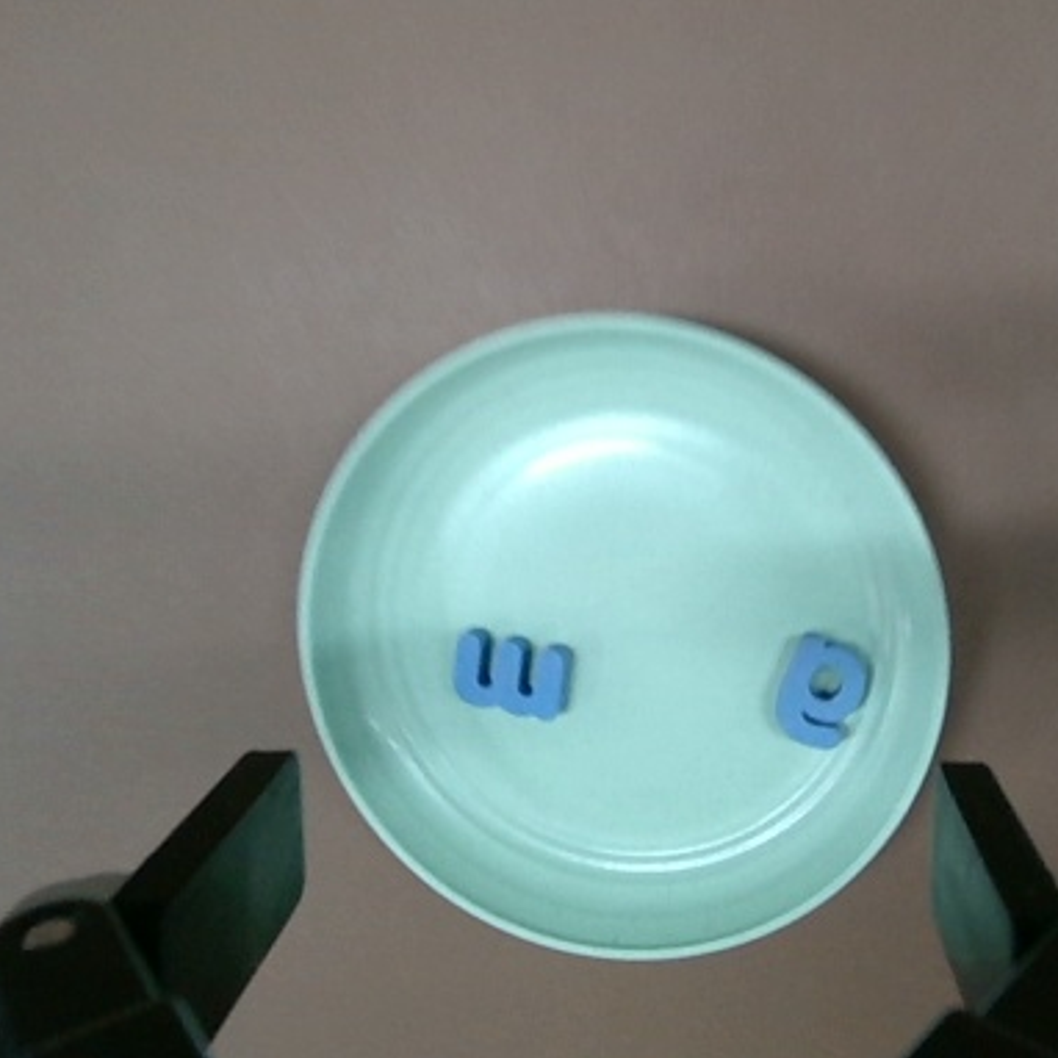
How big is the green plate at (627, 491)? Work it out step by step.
Actual span ~ 19.9 cm
Opposite edges: (300, 637), (948, 637)
Span in the image = 948 - 300 = 648 px
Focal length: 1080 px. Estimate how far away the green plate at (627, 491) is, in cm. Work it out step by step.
Depth = focal length * actual span / span in the image = 1080 * 19.9 / 648 = 33.2 cm
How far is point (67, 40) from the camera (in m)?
0.357
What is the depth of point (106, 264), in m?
0.362
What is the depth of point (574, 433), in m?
0.339
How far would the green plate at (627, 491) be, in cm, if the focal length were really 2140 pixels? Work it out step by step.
Depth = focal length * actual span / span in the image = 2140 * 19.9 / 648 = 65.7 cm
